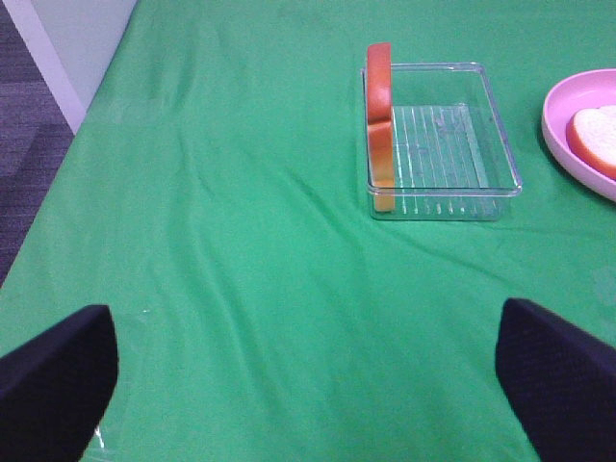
<question>Tell me how far into the scene the point at (397,436) sits, measured from the camera.</question>
<answer>33.4 cm</answer>
<question>Quick one: depth of the point at (271,239)?</question>
<answer>44.6 cm</answer>
<question>Farther one, the point at (265,107) or the point at (36,109)?</question>
<answer>the point at (36,109)</answer>
<question>What is the distance between the point at (271,239) and the point at (265,107), measured point to point?</question>
<answer>19.7 cm</answer>
<question>Estimate the distance from the camera to the point at (189,444).</question>
<answer>33.6 cm</answer>
